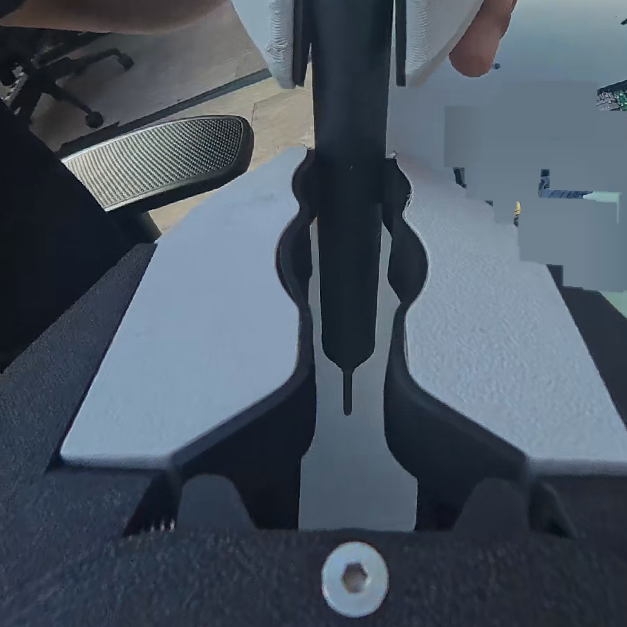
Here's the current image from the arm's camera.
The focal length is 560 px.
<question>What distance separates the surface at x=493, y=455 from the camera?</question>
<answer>68 mm</answer>
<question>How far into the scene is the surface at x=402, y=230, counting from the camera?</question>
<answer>100 mm</answer>
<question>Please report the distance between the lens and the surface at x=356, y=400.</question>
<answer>275 mm</answer>
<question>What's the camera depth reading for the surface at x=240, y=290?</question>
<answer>88 mm</answer>
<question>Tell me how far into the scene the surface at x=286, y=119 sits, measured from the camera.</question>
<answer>1701 mm</answer>
